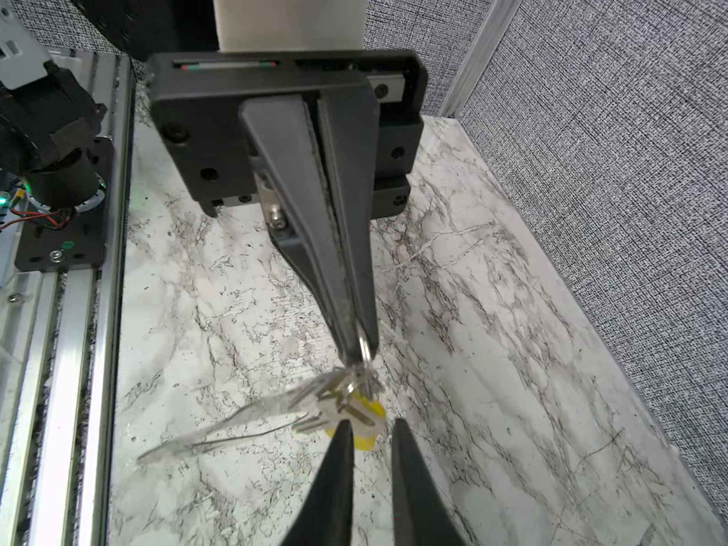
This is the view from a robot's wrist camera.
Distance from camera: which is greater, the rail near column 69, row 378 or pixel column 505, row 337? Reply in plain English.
Of the rail near column 69, row 378 and pixel column 505, row 337, the one farther from the camera is pixel column 505, row 337.
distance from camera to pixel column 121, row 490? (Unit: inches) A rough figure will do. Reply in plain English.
Along the camera's viewing axis, pixel column 121, row 490 is 11 inches out.
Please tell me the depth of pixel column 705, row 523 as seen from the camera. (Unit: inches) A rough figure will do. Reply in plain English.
Seen from the camera, pixel column 705, row 523 lies at a depth of 17 inches.
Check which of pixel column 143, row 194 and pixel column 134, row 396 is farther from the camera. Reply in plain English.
In terms of distance to the camera, between pixel column 143, row 194 and pixel column 134, row 396 the larger belongs to pixel column 143, row 194.
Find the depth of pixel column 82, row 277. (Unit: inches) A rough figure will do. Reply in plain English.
Pixel column 82, row 277 has a depth from the camera of 14 inches.
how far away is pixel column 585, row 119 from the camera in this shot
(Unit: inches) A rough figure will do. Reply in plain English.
The estimated depth of pixel column 585, row 119 from the camera is 22 inches.
